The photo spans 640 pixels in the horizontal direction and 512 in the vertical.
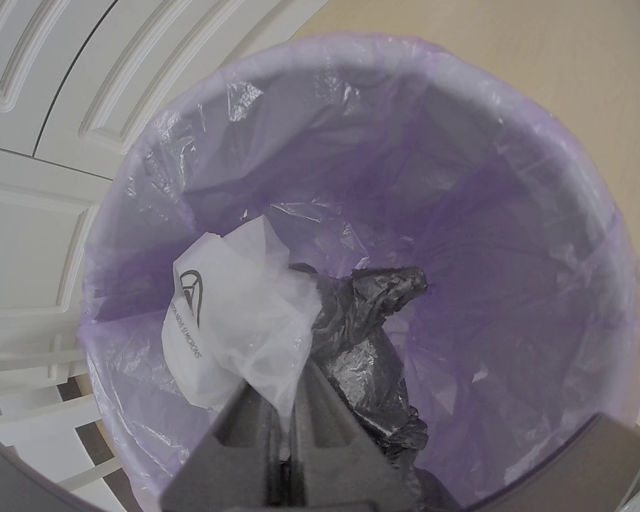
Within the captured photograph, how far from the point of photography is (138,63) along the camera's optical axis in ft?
0.57

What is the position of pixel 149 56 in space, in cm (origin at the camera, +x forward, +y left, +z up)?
(17.7, 20.9, 25.7)

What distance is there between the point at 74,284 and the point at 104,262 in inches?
17.58

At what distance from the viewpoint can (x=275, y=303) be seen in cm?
7.7

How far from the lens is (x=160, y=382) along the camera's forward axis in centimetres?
11.1

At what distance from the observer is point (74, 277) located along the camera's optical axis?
29.3cm

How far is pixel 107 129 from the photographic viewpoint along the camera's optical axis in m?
0.20

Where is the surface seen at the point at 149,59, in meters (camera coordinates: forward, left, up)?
(0.180, 0.209, 0.255)

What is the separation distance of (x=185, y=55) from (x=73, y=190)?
0.860 ft

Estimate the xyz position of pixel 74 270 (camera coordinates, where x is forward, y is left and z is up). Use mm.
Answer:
(286, 465, -38)

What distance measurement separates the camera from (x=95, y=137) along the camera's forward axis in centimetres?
19.2

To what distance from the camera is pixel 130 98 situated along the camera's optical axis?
0.652ft

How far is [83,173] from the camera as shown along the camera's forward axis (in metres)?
0.21

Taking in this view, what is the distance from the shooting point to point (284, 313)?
0.248 ft
